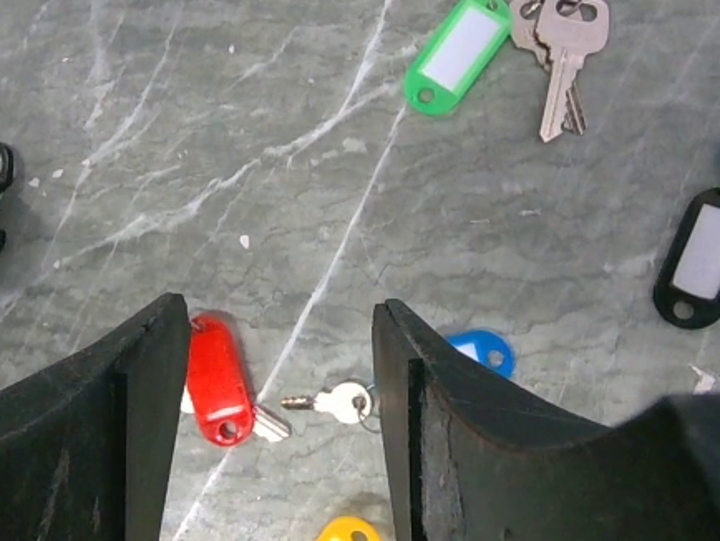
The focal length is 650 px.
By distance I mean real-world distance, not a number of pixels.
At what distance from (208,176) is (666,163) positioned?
0.16 m

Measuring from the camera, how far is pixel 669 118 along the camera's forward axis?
22.9 cm

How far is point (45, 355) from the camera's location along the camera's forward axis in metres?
0.25

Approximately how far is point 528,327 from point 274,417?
9.7 cm

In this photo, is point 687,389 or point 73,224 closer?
point 687,389

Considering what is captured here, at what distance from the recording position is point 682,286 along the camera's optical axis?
0.23 metres

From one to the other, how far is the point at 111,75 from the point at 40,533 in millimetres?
225

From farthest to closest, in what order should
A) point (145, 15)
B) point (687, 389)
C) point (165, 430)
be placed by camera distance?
point (145, 15)
point (687, 389)
point (165, 430)

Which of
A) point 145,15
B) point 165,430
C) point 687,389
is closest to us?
point 165,430

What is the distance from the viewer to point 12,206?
0.26m

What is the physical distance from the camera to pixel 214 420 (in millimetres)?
242

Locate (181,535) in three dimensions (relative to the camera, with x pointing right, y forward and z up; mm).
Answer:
(-67, 246, -100)

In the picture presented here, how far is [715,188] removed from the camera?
22.5cm

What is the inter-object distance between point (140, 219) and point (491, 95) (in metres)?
0.14

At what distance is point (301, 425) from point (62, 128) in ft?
0.50

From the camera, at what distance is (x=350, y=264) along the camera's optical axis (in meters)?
0.24

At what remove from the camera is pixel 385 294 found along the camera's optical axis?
239mm

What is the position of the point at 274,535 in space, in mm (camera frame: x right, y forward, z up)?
(-32, 242, -97)

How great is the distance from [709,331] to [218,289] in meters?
0.17

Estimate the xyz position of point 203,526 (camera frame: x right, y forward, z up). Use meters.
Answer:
(-0.059, 0.245, -0.096)

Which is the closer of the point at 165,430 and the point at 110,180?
the point at 165,430

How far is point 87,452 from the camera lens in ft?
0.26

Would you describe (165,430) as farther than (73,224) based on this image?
No
